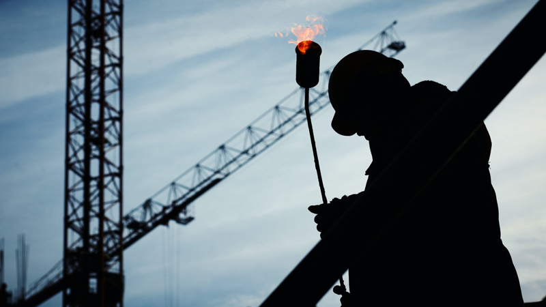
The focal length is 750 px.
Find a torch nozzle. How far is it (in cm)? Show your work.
Pixel: (307, 63)
Edge pixels: (307, 88), (308, 40)
Size in pixels = √((308 - 307)² + (88 - 40)²) = 48 px
True size ≈ 13.1 cm
Depth = focal length × true size / size in pixels = 750 × 13.1 / 48 = 204.7 cm
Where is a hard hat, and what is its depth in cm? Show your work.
Pixel: (348, 83)
Edge pixels: (332, 127), (377, 52)
Size in pixels = √((377 - 332)² + (127 - 52)²) = 87 px
True size ≈ 29.2 cm
Depth = focal length × true size / size in pixels = 750 × 29.2 / 87 = 251.7 cm
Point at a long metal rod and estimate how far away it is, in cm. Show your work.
Pixel: (316, 158)
Edge pixels: (305, 89), (342, 286)
Size in pixels = √((342 - 305)² + (286 - 89)²) = 200 px
True size ≈ 60.1 cm
Depth = focal length × true size / size in pixels = 750 × 60.1 / 200 = 225.4 cm
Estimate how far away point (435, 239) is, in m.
2.079
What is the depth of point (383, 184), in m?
1.423
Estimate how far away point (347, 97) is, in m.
2.519
